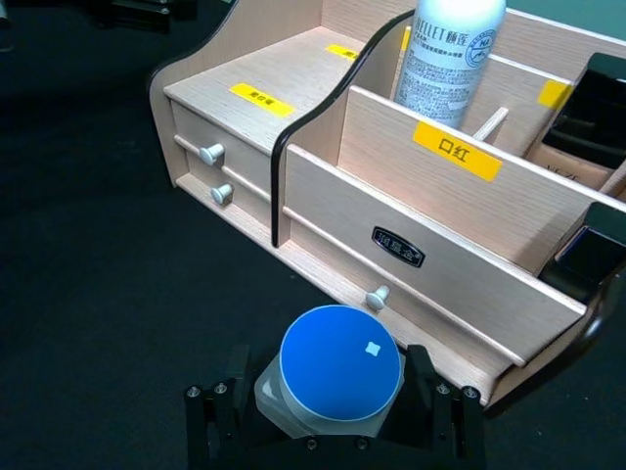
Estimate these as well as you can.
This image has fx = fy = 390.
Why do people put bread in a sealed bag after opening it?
Sealing the bag keeps the bread from drying out and going stale quickly.

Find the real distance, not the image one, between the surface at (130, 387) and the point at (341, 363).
12.0 centimetres

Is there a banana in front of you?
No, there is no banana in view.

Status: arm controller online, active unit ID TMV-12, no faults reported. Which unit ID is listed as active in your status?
Unit TMV-12.

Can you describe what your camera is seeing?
My gripper is around a small container with a blue top, in front of a light wood-grain desktop organizer with small drawers, yellow labels and a few items in its compartments, on a dark surface.

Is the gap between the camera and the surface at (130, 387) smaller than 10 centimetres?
no

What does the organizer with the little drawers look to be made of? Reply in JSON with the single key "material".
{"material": "wood or wood-grain board"}

